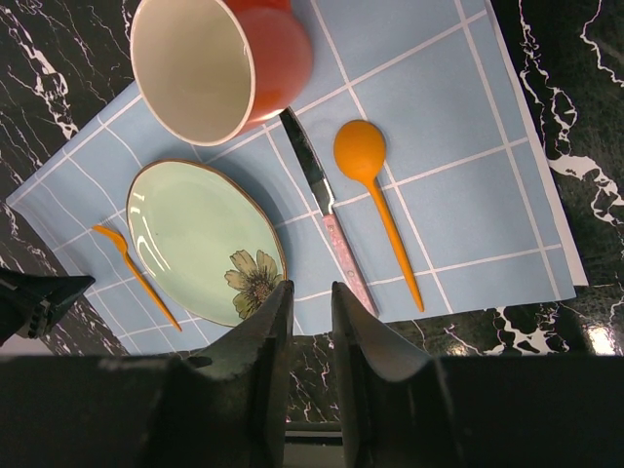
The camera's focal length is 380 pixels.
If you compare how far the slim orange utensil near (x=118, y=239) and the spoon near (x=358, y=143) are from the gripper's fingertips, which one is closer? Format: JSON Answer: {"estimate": "spoon"}
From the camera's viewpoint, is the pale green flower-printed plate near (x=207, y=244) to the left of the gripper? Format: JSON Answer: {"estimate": true}
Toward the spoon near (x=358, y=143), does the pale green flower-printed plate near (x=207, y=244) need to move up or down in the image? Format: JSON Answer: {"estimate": "up"}
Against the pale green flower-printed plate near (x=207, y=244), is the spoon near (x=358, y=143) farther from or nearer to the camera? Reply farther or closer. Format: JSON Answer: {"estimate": "closer"}
